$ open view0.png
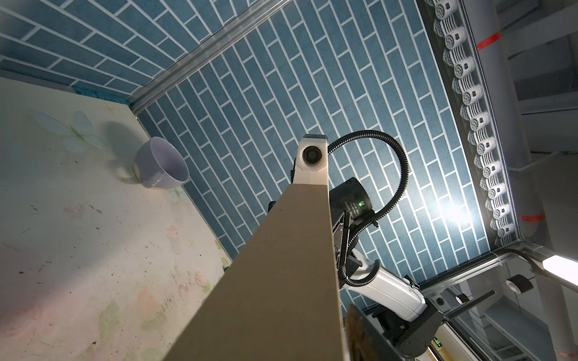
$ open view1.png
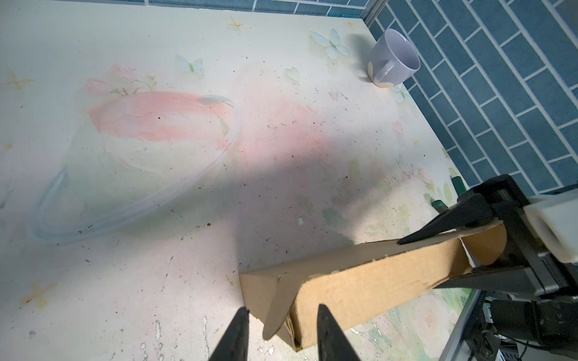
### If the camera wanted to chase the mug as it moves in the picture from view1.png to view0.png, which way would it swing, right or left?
Left

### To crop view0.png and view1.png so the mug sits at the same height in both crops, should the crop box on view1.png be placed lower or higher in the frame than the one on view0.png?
Higher

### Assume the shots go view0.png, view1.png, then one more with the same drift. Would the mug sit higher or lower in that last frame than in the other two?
Higher

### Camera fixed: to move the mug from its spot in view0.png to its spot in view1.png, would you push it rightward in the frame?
Yes

